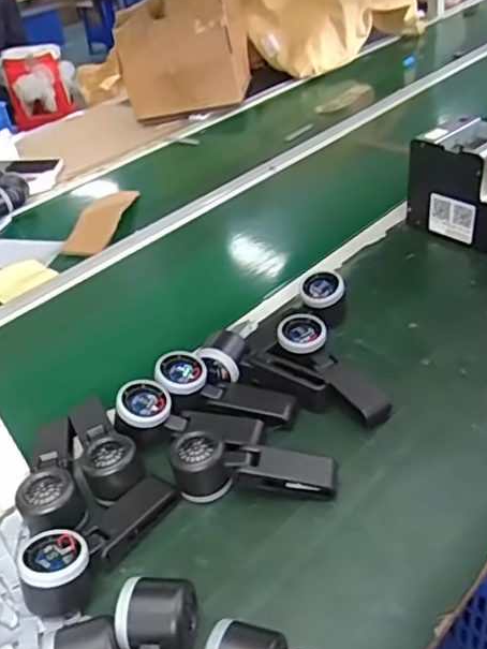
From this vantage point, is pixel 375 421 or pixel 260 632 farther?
pixel 375 421

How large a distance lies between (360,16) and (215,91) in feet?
1.759

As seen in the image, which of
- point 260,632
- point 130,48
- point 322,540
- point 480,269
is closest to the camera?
point 260,632

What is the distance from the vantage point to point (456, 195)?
921 millimetres

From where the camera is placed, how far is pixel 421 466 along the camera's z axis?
2.041ft

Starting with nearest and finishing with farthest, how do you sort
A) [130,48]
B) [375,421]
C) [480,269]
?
[375,421] < [480,269] < [130,48]

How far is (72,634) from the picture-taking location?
470mm

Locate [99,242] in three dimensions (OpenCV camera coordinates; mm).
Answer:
(-256, -143, 1137)

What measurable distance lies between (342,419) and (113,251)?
1.793 feet

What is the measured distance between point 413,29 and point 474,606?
173.1cm

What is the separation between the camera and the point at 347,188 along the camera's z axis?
6.456 ft

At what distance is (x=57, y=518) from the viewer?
0.594m

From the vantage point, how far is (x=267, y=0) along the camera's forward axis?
180.7cm

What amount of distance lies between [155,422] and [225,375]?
0.108 metres

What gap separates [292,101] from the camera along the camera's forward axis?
72.49 inches

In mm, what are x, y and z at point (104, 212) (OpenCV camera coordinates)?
(-251, -200, 1161)

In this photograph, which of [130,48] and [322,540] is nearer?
[322,540]

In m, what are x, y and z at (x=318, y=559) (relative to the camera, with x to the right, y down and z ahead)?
(0.069, 0.216, 0.559)

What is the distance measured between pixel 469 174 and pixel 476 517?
20.20 inches

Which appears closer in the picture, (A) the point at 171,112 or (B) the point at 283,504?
(B) the point at 283,504

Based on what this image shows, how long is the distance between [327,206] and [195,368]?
143.3 cm

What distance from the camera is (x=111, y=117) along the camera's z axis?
5.755 feet

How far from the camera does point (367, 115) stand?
4.424ft
